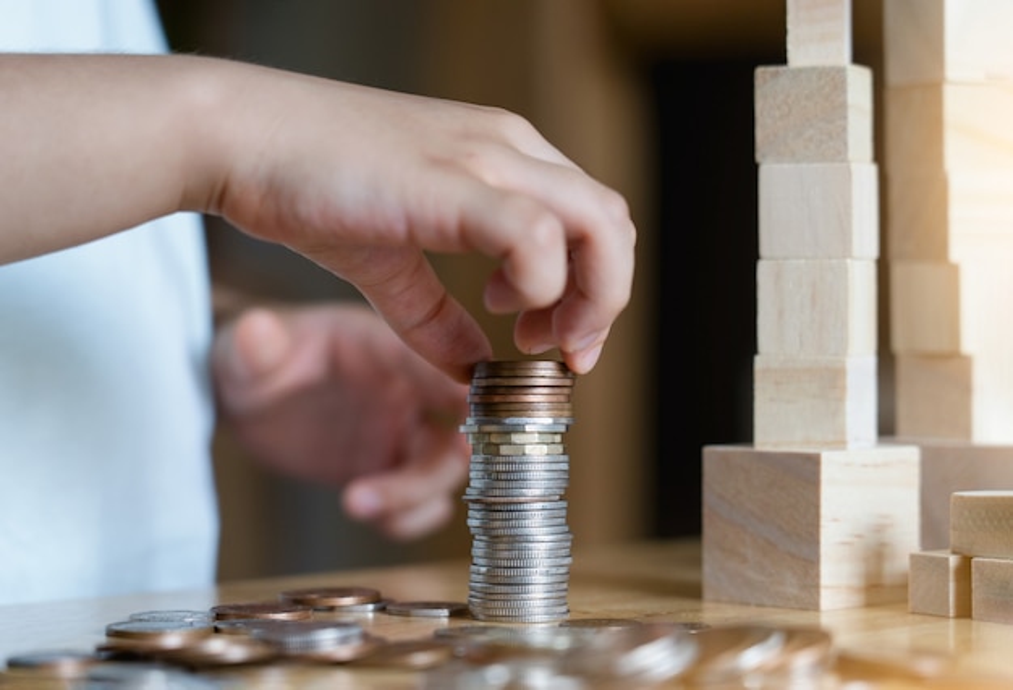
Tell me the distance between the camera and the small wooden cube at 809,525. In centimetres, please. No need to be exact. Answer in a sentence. The small wooden cube at 809,525 sits about 57 centimeters away.
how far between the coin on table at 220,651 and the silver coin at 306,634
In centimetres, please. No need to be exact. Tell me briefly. Best guess: 2 centimeters.
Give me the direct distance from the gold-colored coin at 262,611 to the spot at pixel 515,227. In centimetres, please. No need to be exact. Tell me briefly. approx 11 centimeters
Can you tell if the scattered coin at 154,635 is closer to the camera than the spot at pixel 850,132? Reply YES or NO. YES.
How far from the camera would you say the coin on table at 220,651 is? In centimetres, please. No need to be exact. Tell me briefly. 46 centimeters from the camera.
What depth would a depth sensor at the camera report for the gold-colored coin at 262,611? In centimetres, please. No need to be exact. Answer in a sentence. It's roughly 53 centimeters from the lens.
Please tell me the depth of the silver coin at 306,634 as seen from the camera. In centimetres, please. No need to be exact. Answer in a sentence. It's about 47 centimeters away.
